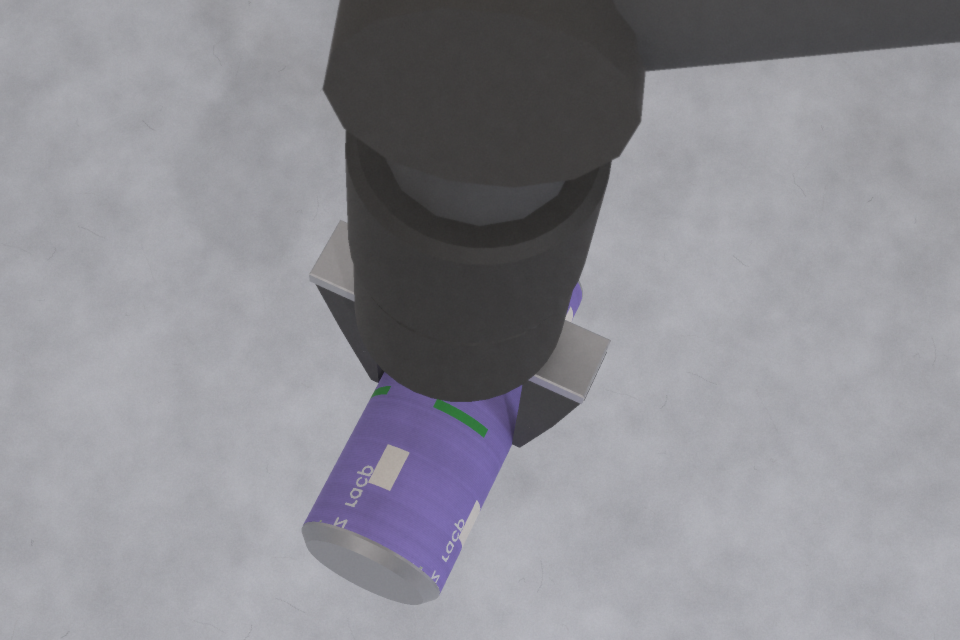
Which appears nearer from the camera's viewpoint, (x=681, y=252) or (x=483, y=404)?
(x=483, y=404)

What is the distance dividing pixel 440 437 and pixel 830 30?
0.27 m

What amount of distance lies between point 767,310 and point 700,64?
2.046 ft

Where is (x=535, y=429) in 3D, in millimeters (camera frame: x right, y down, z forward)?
(19, 37, 530)

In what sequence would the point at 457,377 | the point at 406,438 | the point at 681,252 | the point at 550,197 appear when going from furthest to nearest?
the point at 681,252 → the point at 406,438 → the point at 457,377 → the point at 550,197

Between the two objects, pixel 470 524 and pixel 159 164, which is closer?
pixel 470 524

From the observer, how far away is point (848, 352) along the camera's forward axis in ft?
2.98

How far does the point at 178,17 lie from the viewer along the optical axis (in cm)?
101.3

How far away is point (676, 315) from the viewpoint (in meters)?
0.92

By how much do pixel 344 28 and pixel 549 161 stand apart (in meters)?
0.05

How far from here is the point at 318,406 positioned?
0.90 metres

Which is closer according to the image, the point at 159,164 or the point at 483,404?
the point at 483,404

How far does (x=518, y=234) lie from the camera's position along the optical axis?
378mm

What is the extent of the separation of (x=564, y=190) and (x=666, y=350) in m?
0.54

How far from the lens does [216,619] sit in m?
0.84

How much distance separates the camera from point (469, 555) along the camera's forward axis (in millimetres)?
857

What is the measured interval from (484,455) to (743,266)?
0.43 metres

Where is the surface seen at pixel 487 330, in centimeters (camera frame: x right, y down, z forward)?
(0.2, 0.3, 41.5)

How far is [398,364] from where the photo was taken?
1.490 ft

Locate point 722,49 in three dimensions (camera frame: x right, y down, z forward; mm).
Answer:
(47, -52, 302)

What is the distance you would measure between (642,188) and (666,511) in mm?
207

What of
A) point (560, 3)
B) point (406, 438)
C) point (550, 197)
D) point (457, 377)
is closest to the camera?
point (560, 3)

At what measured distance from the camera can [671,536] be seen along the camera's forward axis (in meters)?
0.86
